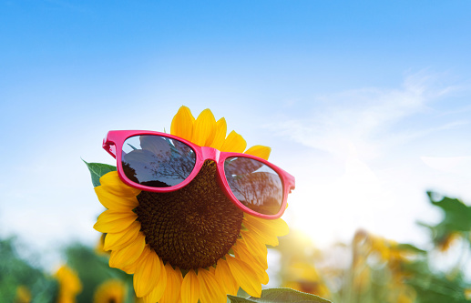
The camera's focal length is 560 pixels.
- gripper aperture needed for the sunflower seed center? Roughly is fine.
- The sunflower seed center has a width of 8 centimeters.
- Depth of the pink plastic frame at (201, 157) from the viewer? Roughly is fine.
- From where the picture was taken, the pink plastic frame at (201, 157) is about 43 centimeters away.
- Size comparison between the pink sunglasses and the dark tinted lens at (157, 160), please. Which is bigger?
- Of the pink sunglasses and the dark tinted lens at (157, 160), the one you would call bigger is the pink sunglasses.
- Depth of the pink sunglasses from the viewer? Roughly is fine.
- Measured from the camera, the pink sunglasses is 43 centimeters away.
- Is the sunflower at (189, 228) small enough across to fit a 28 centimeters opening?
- yes
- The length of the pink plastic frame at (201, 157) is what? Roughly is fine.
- The longest side of the pink plastic frame at (201, 157) is approximately 15 centimeters.
